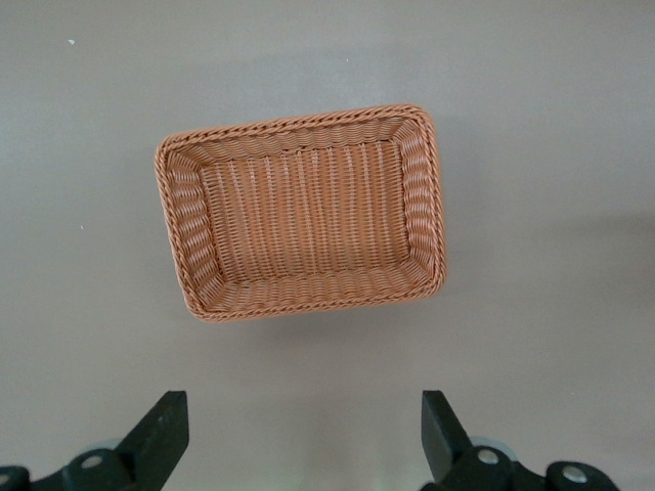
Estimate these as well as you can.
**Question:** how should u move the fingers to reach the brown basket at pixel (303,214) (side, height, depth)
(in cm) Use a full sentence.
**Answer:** Expressed in the hand's own frame, the displacement to the brown basket is 2.8 centimeters left, 7.7 centimeters up and 39.4 centimeters forward.

